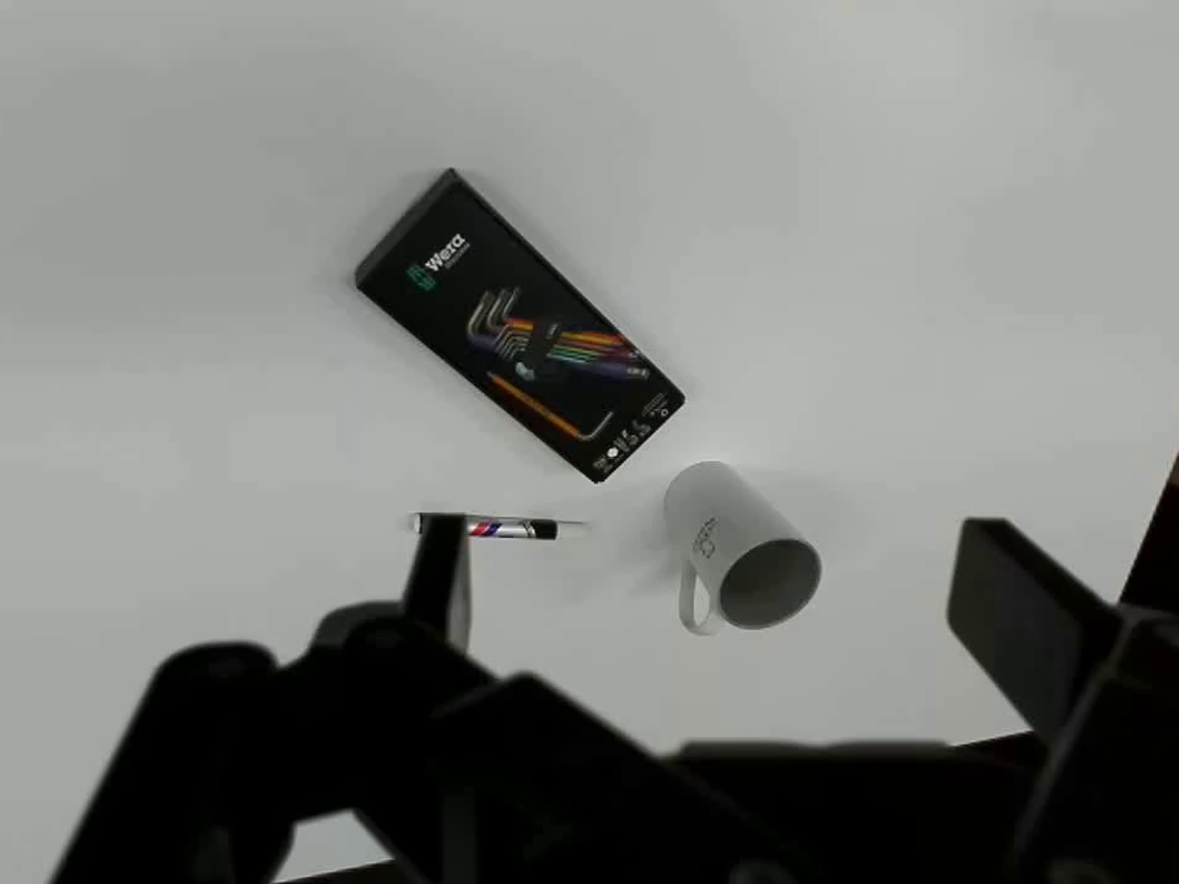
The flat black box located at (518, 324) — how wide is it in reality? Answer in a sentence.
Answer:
The flat black box located at (518, 324) is roughly 9.6 centimetres across.
